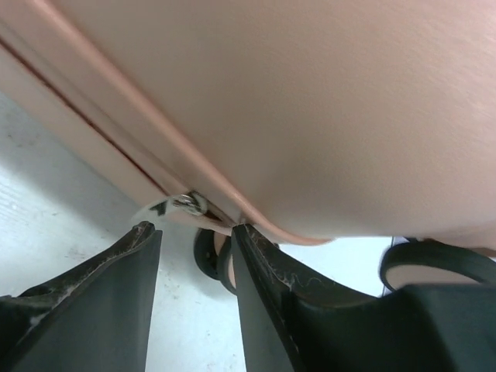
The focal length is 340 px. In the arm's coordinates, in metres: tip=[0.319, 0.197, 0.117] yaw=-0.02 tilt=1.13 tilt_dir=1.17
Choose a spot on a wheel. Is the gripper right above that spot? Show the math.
Wheel: at (426, 261)
Spot straight below the gripper: (192, 226)
Gap right in the image ≈ 0.084 m
Gap up in the image ≈ -0.016 m
Image right, in the arm's axes = (cos(yaw), sin(yaw)) = (cos(-0.02), sin(-0.02)) = (1.000, -0.020)
Image up, in the arm's axes = (-sin(yaw), cos(yaw)) = (0.020, 1.000)
Move = gap right · image right + gap up · image up = 0.084 · (1.000, -0.020) + (-0.016) · (0.020, 1.000) = (0.084, -0.018) m
Target = tip + move = (0.319, 0.197) + (0.084, -0.018) = (0.403, 0.179) m
Distance to move = √(0.084² + (-0.018)²) = 0.086 m
Lined up (within 0.02 m)? 0.086 ≥ 0.02, so no
